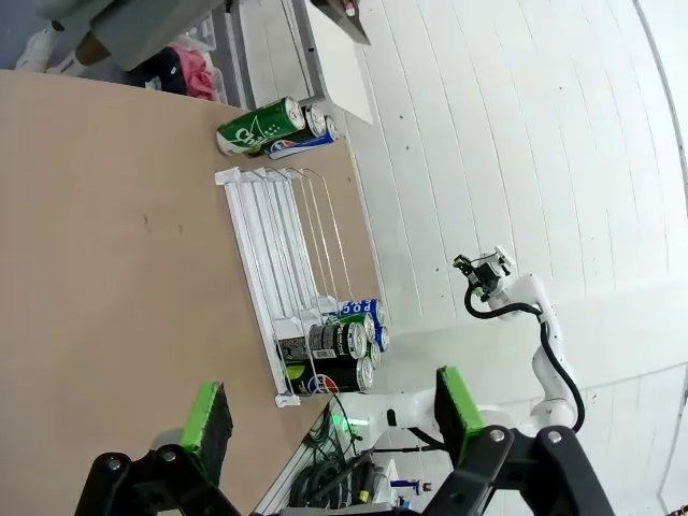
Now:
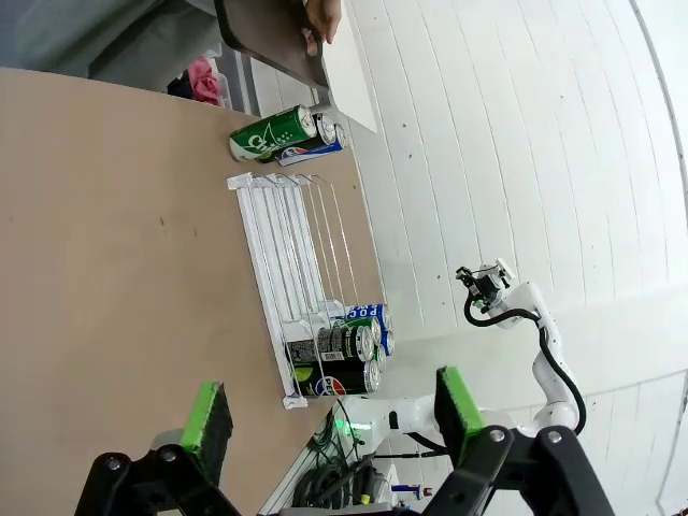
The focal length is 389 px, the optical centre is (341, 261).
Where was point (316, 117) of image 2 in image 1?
[305, 109]
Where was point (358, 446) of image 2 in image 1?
[356, 442]
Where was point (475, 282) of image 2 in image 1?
[474, 270]
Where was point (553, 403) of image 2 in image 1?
[552, 400]
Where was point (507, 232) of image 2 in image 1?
[506, 224]
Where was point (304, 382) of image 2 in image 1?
[296, 380]
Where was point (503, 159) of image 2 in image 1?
[501, 151]
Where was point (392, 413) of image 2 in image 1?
[390, 411]
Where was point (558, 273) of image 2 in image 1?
[557, 265]
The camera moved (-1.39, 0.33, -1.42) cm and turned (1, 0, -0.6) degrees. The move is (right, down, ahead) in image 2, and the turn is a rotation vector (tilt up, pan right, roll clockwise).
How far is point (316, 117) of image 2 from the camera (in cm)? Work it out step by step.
Same point in image 1: (305, 109)
Lens distortion: too large to triangulate
Depth by eye: about 58.2 cm
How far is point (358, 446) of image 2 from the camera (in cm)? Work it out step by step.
Same point in image 1: (356, 442)
Lens distortion: too large to triangulate
Depth by eye: about 113.9 cm
